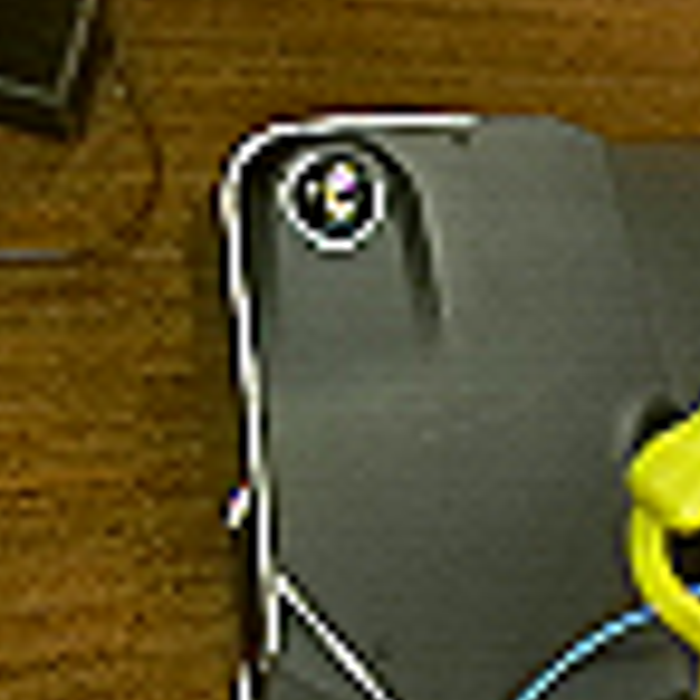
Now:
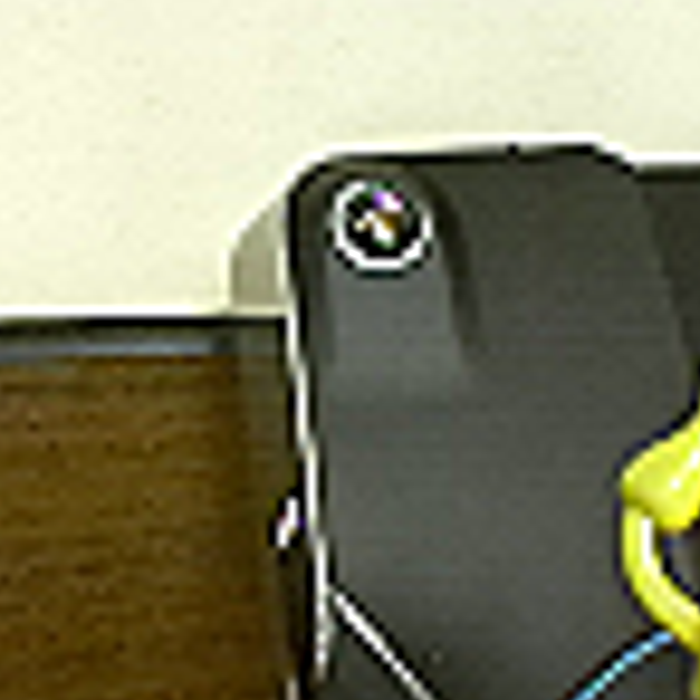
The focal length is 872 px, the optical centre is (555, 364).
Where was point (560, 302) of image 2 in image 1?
[522, 279]
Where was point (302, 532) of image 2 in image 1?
[251, 517]
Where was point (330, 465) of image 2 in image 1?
[280, 448]
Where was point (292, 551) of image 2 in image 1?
[242, 537]
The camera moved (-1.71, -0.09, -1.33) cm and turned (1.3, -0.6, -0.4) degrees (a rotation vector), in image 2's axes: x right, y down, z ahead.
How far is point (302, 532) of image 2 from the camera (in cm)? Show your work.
Match in image 1: (251, 517)
Lens distortion: small
Corrected for the turn = (251, 517) rotated by (-1.3, 0.6, 0.4) degrees = (259, 535)
Parallax in x = 259 − 302 = -43 px
Pixels from centre = 259 − 555 = -296 px
Depth = (focal length × move right − pixels from centre × move ahead) / parallax = (872 × (-1.71) − (-296) × (-1.33)) / (-43) = (-1491.12 − 393.68) / (-43) = -1884.8 / (-43) = 43.8 cm
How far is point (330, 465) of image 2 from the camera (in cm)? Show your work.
Match in image 1: (280, 448)
Lens distortion: small
Corrected for the turn = (280, 448) rotated by (-1.3, 0.6, 0.4) degrees = (289, 466)
Parallax in x = 289 − 330 = -41 px
Pixels from centre = 289 − 555 = -266 px
Depth = (focal length × move right − pixels from centre × move ahead) / parallax = (872 × (-1.71) − (-266) × (-1.33)) / (-41) = (-1491.12 − 353.78) / (-41) = -1844.9 / (-41) = 45.0 cm
